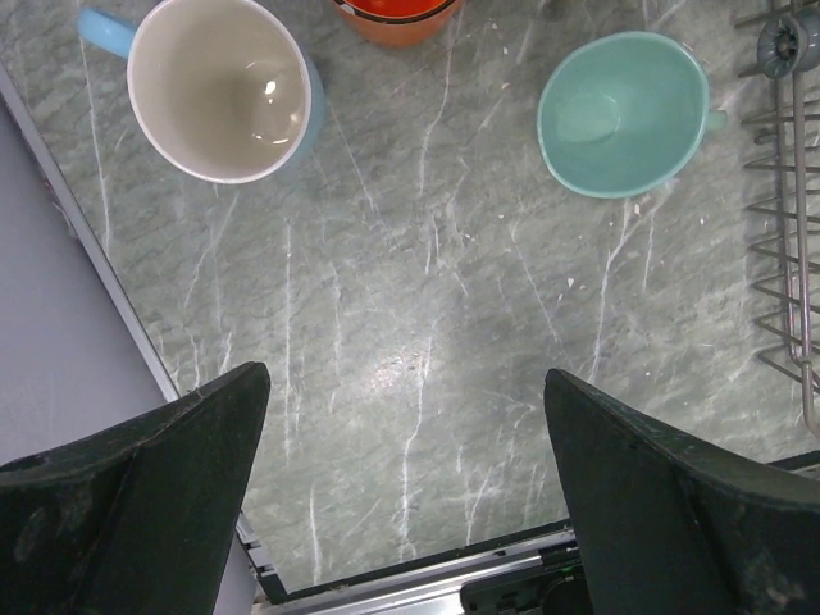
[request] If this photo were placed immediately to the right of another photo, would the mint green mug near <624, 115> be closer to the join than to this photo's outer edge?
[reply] no
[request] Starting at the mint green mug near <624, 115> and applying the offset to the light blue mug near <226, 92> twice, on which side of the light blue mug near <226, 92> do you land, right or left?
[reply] left
